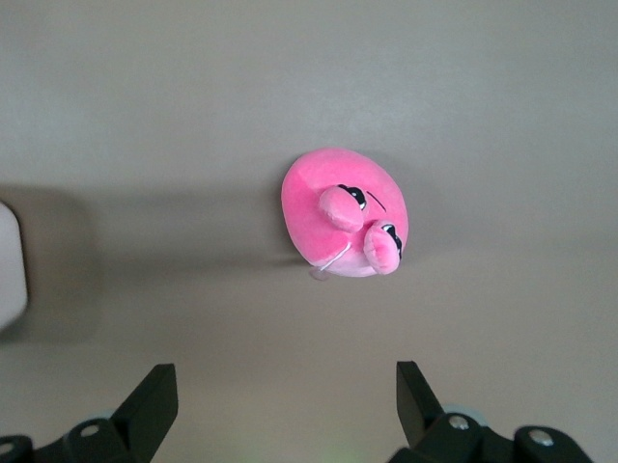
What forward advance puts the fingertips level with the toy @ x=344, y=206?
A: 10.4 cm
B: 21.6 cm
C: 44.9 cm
B: 21.6 cm

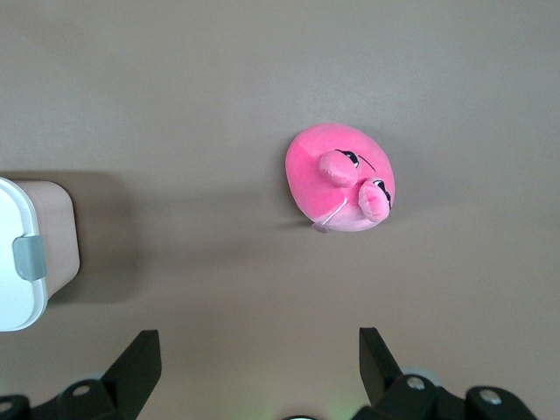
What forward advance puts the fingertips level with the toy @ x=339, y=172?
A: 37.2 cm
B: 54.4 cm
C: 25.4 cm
C: 25.4 cm

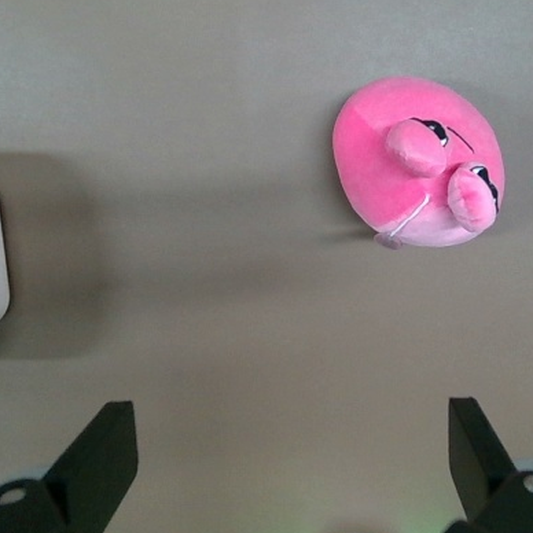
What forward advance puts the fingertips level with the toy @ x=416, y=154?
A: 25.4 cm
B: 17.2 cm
A: 25.4 cm

